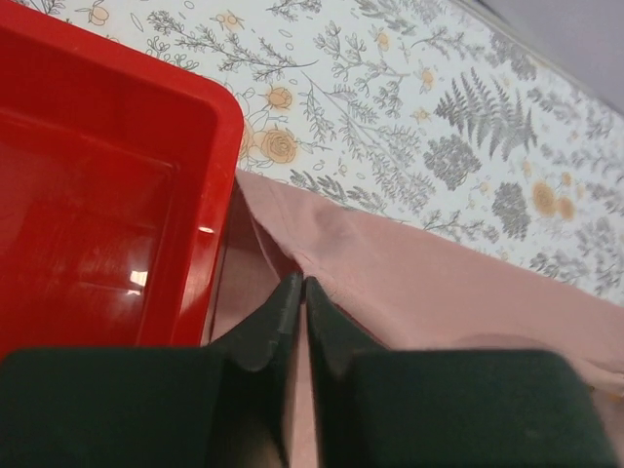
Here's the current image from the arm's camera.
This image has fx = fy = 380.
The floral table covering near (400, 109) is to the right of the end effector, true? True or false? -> true
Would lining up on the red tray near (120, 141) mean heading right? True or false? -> false
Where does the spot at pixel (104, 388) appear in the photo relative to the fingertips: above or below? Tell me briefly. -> The spot at pixel (104, 388) appears below the fingertips in the photo.
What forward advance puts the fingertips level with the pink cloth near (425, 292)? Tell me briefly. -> Estimated 8.5 cm.
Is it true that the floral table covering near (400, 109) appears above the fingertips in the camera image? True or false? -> True.
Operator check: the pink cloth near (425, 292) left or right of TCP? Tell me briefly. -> Right for the pink cloth near (425, 292).
